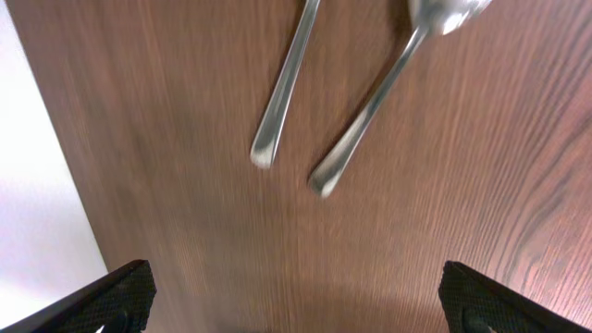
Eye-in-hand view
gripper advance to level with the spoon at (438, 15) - 112 millimeters.
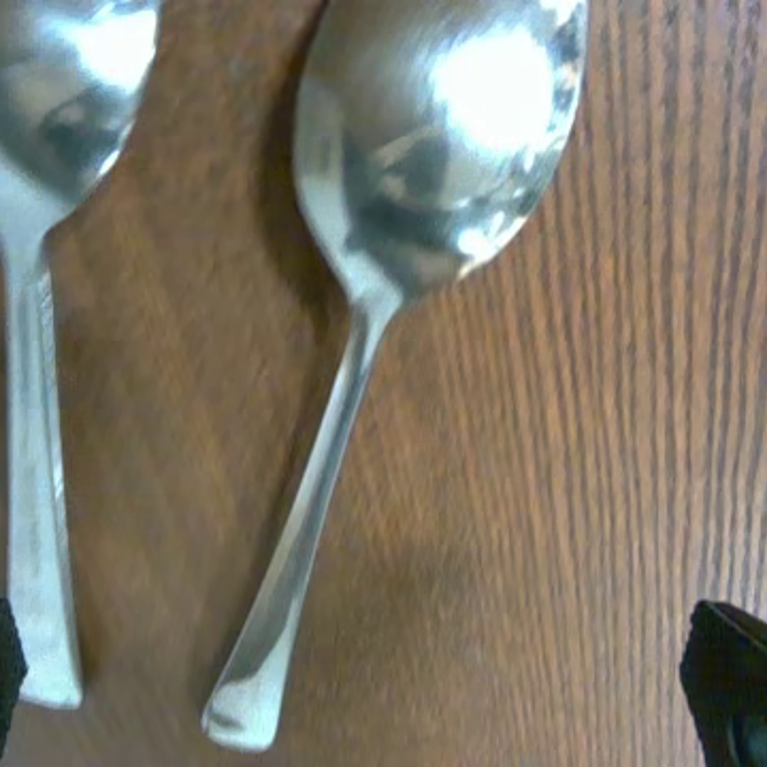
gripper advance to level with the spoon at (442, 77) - 45 millimeters.
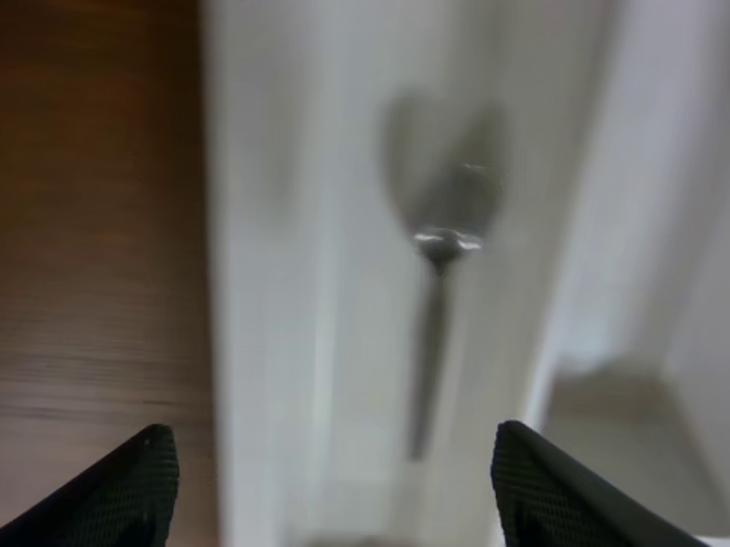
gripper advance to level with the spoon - 95 millimeters.
